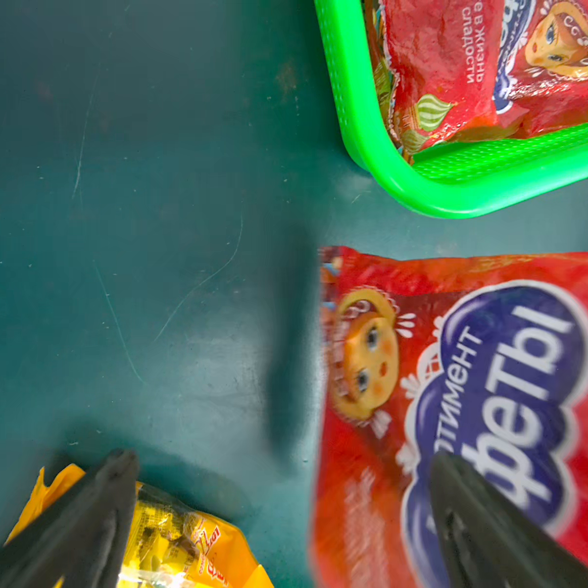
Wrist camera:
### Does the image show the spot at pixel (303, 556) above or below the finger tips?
The spot at pixel (303, 556) appears below the finger tips in the image.

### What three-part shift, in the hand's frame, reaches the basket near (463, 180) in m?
It's 0.101 m to the right, 0.054 m up and 0.128 m forward.

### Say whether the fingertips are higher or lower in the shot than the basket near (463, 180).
The fingertips are lower in the shot.

